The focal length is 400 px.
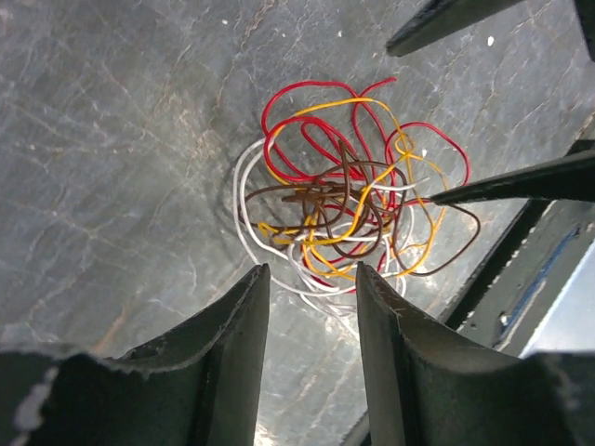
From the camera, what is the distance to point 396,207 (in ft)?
0.819

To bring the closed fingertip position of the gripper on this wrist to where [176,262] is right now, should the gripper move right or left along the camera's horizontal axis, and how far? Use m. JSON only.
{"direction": "left", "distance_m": 0.060}

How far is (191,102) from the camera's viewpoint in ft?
0.564

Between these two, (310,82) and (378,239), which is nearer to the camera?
(310,82)

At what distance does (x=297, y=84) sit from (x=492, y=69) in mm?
169

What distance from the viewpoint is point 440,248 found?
291mm

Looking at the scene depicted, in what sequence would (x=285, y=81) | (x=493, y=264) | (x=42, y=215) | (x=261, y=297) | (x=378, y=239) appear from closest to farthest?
(x=261, y=297) < (x=42, y=215) < (x=285, y=81) < (x=378, y=239) < (x=493, y=264)

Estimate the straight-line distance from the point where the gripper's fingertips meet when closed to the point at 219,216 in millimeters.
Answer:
63

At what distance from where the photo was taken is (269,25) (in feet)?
0.601

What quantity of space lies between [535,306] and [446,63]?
278mm

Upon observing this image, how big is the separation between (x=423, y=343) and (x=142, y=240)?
133 millimetres

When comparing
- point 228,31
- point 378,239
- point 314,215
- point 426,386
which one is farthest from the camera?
point 378,239

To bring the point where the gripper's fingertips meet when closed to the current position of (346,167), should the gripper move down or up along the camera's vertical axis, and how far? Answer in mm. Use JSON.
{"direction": "up", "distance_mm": 49}

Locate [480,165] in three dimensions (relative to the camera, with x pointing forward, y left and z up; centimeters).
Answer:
(29.8, -14.0, 4.4)

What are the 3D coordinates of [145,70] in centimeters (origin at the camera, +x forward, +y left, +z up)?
(15.9, 5.9, 6.0)

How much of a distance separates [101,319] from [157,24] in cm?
12.2

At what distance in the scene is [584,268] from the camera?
45.2cm

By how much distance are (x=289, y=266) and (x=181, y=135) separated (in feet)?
0.291

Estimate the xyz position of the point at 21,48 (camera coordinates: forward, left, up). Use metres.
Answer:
(0.138, 0.092, 0.059)

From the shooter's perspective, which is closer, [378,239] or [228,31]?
[228,31]

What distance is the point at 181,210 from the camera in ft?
0.589

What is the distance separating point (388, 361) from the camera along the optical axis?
0.081 meters

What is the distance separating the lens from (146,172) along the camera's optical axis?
0.551 ft

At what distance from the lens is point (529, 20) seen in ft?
0.965

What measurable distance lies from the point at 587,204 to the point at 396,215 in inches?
11.77

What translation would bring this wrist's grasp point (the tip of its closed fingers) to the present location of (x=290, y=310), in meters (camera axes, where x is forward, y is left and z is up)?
(0.077, 0.009, -0.030)
